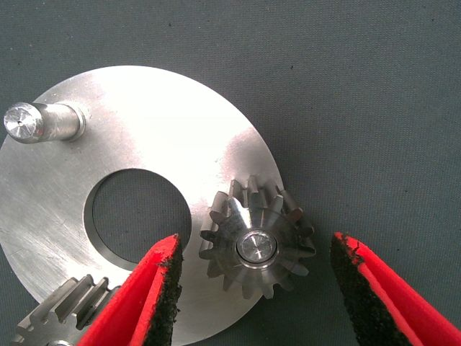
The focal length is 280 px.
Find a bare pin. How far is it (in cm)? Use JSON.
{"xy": [40, 121], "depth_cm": 9.1}
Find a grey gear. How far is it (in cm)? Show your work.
Location: (256, 245)
Opposite edges: (205, 219), (304, 257)
Size in pixels = sqrt((304 - 205)**2 + (257 - 219)**2) = 106 px
Actual size ~ 3.7 cm
Depth = focal length * actual size / size in pixels = 280 * 3.7 / 106 = 9.8 cm
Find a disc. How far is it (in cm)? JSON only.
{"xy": [145, 130], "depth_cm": 11.6}
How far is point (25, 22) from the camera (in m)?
0.12
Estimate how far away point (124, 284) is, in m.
0.07
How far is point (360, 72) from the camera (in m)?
0.12
